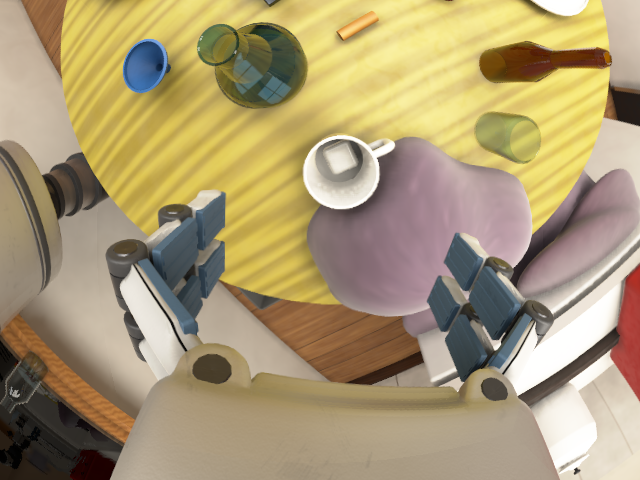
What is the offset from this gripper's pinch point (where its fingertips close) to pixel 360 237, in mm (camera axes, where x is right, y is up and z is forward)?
(41, 9, 197)

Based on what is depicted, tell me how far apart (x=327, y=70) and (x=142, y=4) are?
1.126ft

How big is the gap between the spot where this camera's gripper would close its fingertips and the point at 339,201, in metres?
0.218

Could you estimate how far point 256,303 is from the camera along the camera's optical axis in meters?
1.029

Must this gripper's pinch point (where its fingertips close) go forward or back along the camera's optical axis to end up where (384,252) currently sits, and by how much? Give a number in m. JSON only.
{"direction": "forward", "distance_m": 0.169}

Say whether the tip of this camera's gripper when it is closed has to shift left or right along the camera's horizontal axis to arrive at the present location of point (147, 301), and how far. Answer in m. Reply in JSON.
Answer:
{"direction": "left", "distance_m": 0.054}

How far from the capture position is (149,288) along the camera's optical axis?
0.213 ft

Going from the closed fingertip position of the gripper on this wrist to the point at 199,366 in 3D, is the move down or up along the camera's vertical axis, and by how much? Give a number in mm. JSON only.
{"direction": "down", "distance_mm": 18}

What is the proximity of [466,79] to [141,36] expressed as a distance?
0.521m

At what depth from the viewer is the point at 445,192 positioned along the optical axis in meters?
0.323

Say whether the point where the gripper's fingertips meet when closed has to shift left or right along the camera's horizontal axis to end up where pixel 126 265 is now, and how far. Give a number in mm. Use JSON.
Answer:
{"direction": "left", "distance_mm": 67}

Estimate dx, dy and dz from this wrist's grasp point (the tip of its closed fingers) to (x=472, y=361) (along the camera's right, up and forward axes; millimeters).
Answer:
(57, -47, -45)

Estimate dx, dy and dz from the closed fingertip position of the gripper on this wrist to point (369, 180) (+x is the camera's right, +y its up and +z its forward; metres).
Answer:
(0.054, 0.082, 0.205)

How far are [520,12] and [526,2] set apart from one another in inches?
1.17

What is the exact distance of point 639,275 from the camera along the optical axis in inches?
12.20

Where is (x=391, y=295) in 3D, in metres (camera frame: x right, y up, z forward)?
(0.081, -0.063, 0.310)

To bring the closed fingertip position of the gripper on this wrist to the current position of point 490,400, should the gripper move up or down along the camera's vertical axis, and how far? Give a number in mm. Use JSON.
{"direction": "down", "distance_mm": 29}

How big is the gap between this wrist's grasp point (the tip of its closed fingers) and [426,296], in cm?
19.8

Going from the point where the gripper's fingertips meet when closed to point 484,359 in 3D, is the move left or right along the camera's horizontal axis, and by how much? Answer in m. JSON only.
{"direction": "right", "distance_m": 0.061}

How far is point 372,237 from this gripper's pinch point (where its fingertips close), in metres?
0.192
